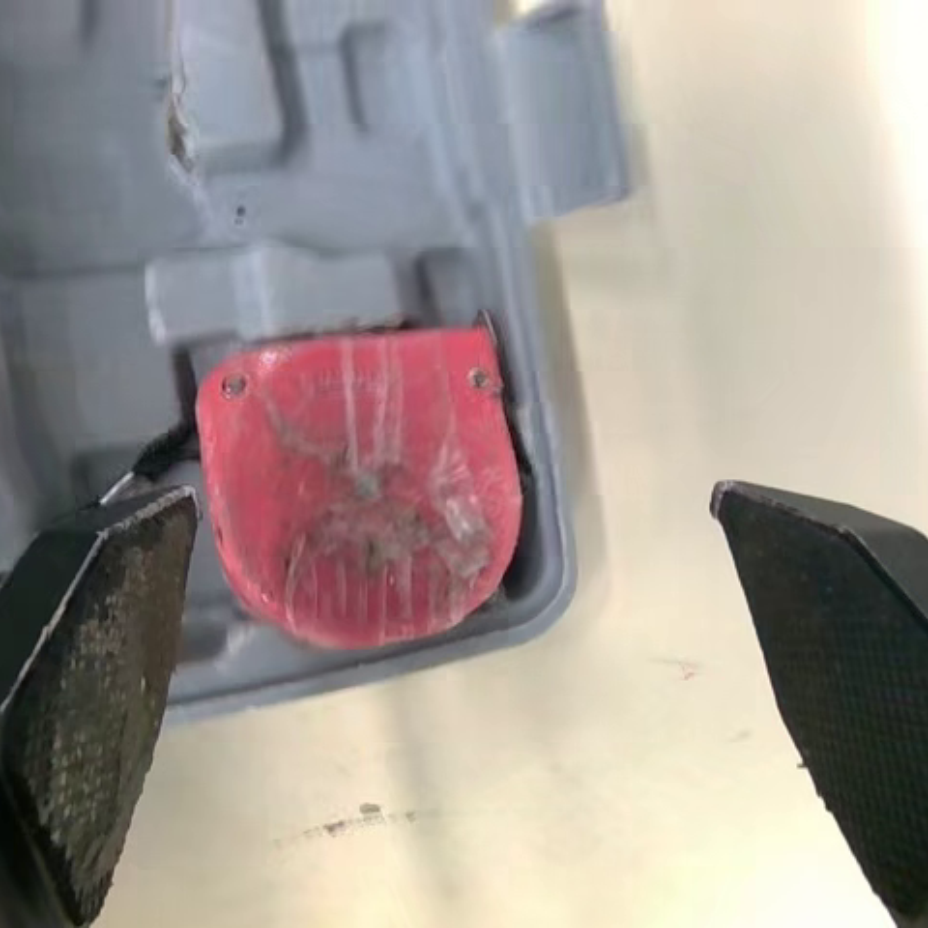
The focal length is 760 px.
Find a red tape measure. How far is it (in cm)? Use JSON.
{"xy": [356, 503], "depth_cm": 13.9}
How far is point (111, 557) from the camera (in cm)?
7.2
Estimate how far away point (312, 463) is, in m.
0.138
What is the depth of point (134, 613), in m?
0.078
